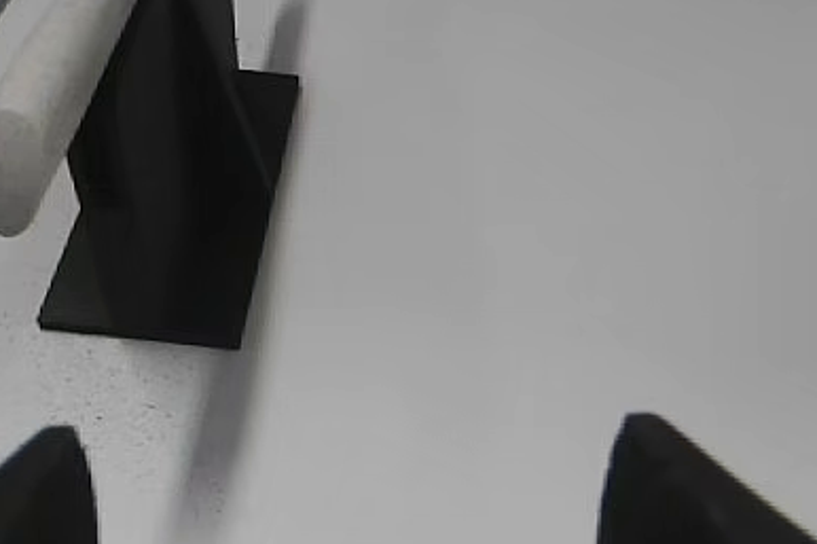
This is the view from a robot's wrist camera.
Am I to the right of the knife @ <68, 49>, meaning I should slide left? Yes.
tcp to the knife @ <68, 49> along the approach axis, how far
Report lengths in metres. 0.182
